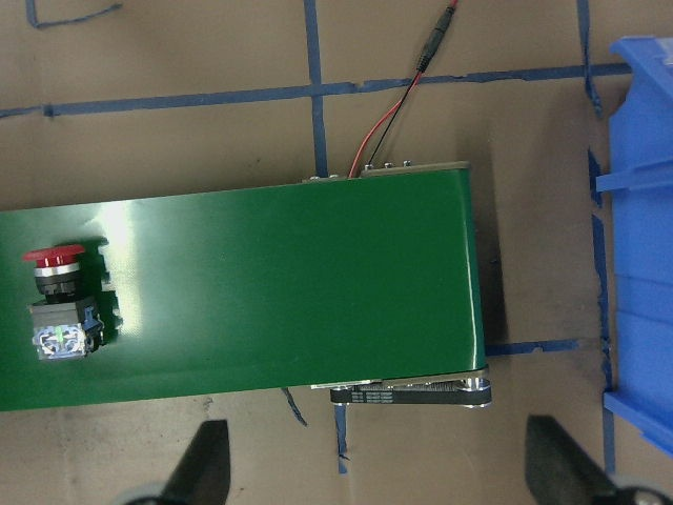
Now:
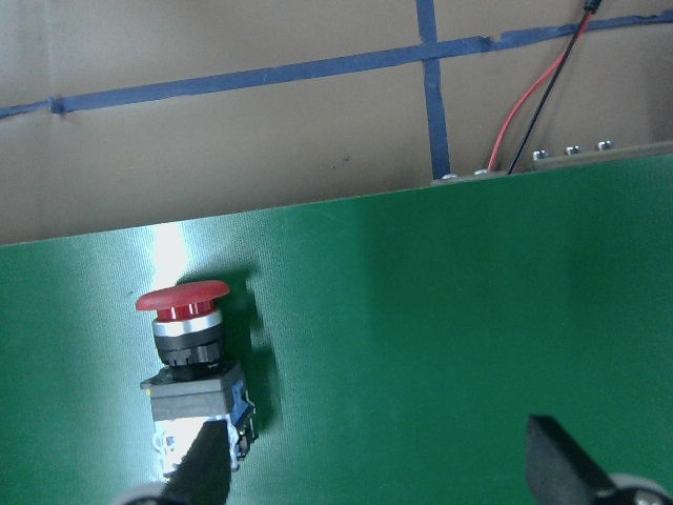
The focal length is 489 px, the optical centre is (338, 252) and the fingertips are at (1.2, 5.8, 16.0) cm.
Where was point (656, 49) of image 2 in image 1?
[463, 99]
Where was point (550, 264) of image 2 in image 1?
[367, 237]
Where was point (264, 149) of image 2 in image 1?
[199, 151]
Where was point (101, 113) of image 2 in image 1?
[80, 117]
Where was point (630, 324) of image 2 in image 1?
[411, 275]
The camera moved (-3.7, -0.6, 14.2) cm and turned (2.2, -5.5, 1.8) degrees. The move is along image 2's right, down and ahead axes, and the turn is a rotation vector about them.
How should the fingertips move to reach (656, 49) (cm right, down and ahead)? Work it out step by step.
In image 1: (463, 99)
Lens distortion: small
With the camera's turn undone = (463, 99) rotated by (-2.2, 5.5, -1.8) degrees = (508, 111)
Shift in x = 508 - 656 = -148 px
Pixels from centre = 508 - 338 = 170 px
Depth = (focal length · move right - pixels from centre · move ahead) / shift = (489 · (-3.7) - 170 · 14.2) / (-148) = (-1809.3 - 2414) / (-148) = -4223.3 / (-148) = 28.5 cm
Right of the camera ≈ 18.7 cm
Down from the camera ≈ -11.9 cm
From the fingertips = (right, down, depth) - fingertips = (18.7, -11.9, 28.5) - (1.2, 5.8, 16.0) = (17.5, -17.7, 12.5) cm
Would closing now pinch that exact spot? no
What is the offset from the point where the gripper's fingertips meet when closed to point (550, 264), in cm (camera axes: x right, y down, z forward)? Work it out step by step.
In image 1: (367, 237)
Lens distortion: small
With the camera's turn undone = (367, 237) rotated by (-2.2, 5.5, -1.8) degrees = (414, 254)
Shift in x = 414 - 550 = -136 px
Pixels from centre = 414 - 338 = 76 px
Depth = (focal length · move right - pixels from centre · move ahead) / shift = (489 · (-3.7) - 76 · 14.2) / (-136) = (-1809.3 - 1079.2) / (-136) = -2888.5 / (-136) = 21.2 cm
Right of the camera = (x - centre x) · depth / focal length = (550 - 338) · 21.2 / 489 = 9.2 cm
Down from the camera = (y - centre y) · depth / focal length = (264 - 252) · 21.2 / 489 = 0.5 cm
From the fingertips = (right, down, depth) - fingertips = (9.2, 0.5, 21.2) - (1.2, 5.8, 16.0) = (8.0, -5.3, 5.2) cm
Would closing now pinch that exact spot? no
